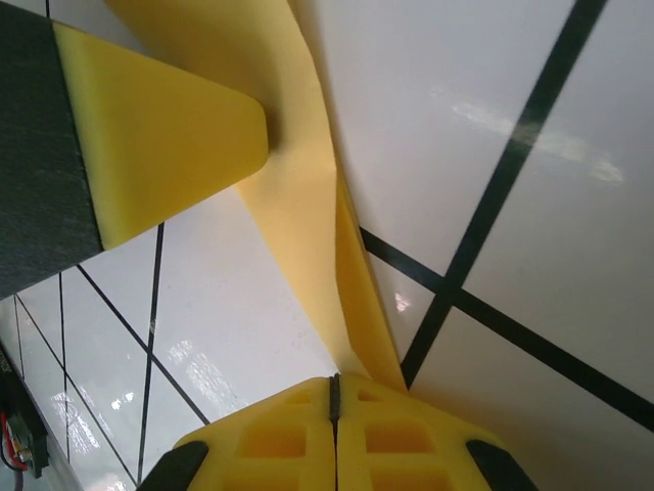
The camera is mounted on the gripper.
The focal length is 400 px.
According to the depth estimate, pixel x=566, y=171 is 0.060 metres from the camera.
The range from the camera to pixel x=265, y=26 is 0.087 metres.
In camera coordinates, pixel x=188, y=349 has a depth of 0.149 metres.
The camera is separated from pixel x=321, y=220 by 0.090 metres.
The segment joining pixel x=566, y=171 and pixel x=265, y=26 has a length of 0.067 metres.
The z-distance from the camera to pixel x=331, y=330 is 0.095 metres.
